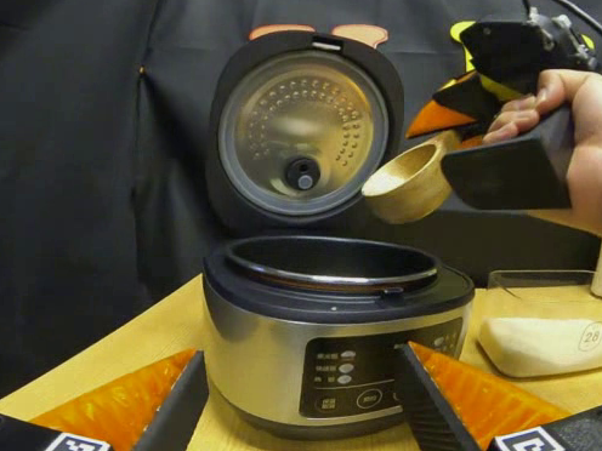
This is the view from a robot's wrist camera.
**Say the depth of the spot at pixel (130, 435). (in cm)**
Somewhere near 8.4 cm.

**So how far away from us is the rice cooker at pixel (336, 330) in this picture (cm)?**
It's about 21.0 cm away.

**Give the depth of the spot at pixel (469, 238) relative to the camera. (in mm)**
Looks like 686 mm.

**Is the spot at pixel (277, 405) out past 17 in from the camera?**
No.

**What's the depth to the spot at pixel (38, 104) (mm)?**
I'd estimate 605 mm.

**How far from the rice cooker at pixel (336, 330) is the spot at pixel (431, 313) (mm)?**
About 65 mm, straight-line.

